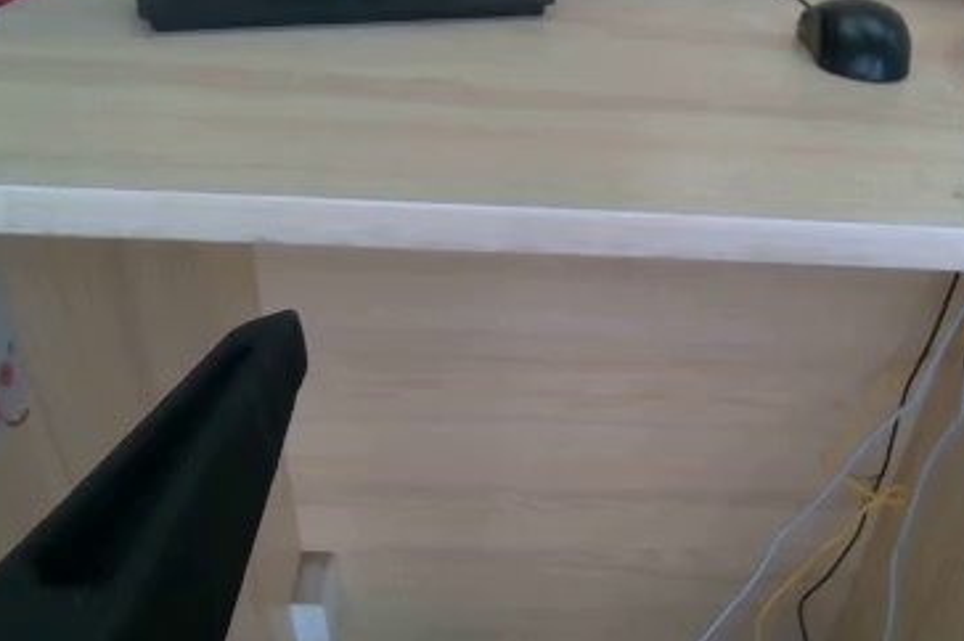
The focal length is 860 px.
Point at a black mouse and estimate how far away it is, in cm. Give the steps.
Pixel: (854, 30)
Edges: (801, 39), (909, 39)
Span in pixels = 909 − 801 = 108 px
Physical span ≈ 5.8 cm
Depth = focal length × physical span ÷ span in pixels = 860 × 5.8 ÷ 108 = 46.2 cm
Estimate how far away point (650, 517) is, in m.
1.106
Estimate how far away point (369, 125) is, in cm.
35.7
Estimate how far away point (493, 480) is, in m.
1.049
